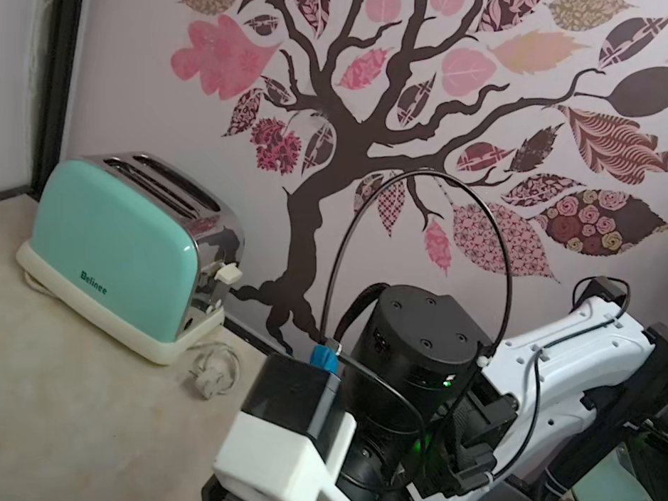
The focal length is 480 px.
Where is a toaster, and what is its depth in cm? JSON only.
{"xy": [134, 248], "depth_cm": 62.9}
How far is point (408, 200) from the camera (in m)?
0.713
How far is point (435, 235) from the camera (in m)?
0.719
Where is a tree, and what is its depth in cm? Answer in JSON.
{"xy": [427, 55], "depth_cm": 63.2}
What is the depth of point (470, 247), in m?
0.708
